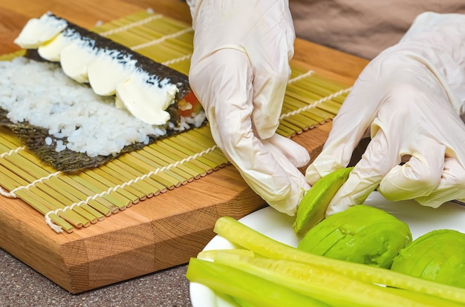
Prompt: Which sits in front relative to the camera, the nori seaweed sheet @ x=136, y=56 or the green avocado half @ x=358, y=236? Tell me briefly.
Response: The green avocado half, I think.

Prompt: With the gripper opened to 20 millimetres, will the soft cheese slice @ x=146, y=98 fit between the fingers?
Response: No

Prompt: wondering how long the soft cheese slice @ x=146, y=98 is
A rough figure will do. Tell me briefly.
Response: Approximately 53 millimetres.

